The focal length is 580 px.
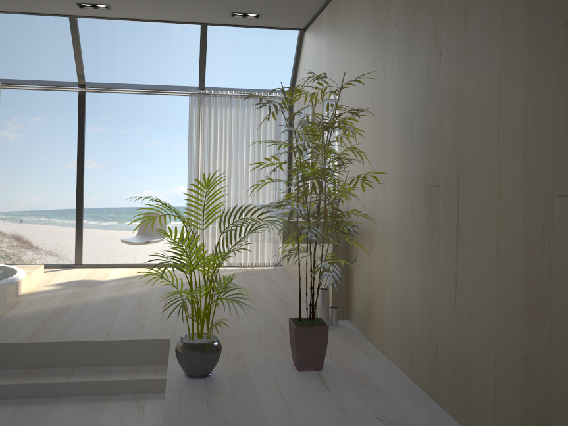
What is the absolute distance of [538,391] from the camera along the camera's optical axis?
216 centimetres

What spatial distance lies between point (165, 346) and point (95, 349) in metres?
0.46

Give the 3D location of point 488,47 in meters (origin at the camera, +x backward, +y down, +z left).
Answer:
(-2.46, -0.71, -0.88)

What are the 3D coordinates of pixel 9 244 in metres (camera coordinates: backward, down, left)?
(-15.65, 0.85, 7.35)

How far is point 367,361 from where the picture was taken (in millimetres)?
3634

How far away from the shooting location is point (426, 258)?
314cm

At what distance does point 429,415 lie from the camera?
9.40 ft

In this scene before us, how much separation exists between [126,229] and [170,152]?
2534 mm

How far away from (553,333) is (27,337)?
10.9ft

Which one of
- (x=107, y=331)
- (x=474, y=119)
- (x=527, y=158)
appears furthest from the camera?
(x=107, y=331)

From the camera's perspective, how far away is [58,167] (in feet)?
52.8

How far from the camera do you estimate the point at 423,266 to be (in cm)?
317

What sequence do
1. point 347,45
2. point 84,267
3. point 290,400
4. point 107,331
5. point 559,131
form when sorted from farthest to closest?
point 84,267 → point 347,45 → point 107,331 → point 290,400 → point 559,131

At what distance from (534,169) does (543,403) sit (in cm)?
83

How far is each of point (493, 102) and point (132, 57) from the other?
613 inches

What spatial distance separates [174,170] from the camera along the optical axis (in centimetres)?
1697

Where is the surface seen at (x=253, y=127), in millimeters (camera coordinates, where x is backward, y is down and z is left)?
(-6888, -1024, 361)

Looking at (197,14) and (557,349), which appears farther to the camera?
(197,14)

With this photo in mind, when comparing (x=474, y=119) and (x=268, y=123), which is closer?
(x=474, y=119)

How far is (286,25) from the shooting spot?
621cm

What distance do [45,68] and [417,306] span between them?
49.7ft

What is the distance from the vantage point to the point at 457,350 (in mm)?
2795

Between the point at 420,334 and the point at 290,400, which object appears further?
the point at 420,334
